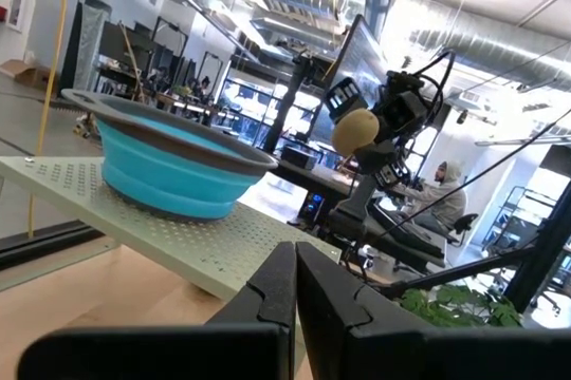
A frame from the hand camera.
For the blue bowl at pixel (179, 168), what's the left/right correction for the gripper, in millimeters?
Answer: 79 left
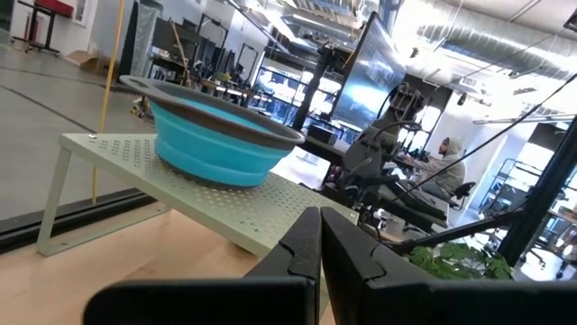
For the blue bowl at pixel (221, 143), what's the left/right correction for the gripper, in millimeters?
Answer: 79 left
